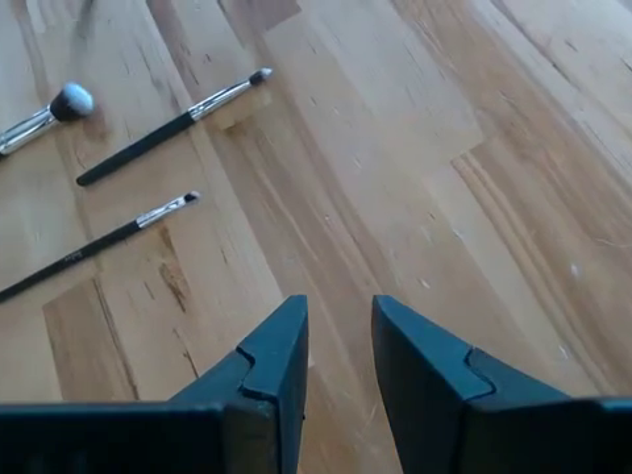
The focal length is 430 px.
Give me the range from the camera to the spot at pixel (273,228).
22.4 centimeters.
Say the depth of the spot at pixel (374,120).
22.9 centimeters.
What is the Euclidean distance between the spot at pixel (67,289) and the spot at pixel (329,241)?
15.4 centimeters.
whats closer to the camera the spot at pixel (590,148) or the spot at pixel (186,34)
The spot at pixel (590,148).
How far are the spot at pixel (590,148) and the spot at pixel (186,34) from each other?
24.4 centimeters.
